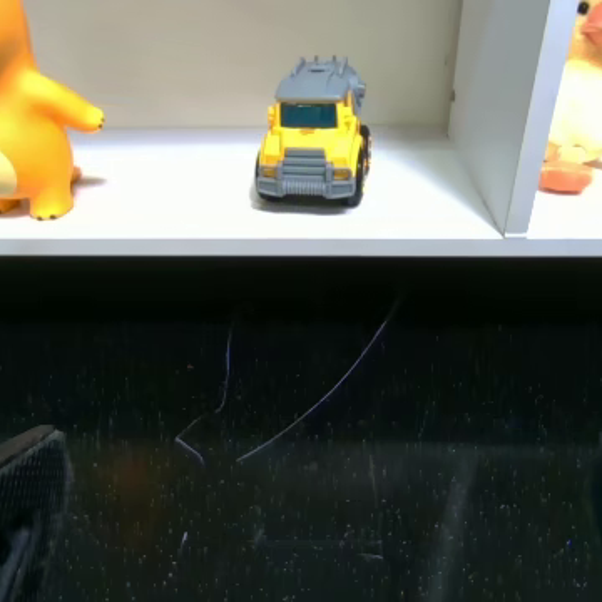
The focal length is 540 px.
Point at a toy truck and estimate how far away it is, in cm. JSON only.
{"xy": [313, 159], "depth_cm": 30.4}
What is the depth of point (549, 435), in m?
0.300
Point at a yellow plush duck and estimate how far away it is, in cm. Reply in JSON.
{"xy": [596, 109], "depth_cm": 34.0}
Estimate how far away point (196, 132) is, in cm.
44.8
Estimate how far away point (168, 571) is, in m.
0.241
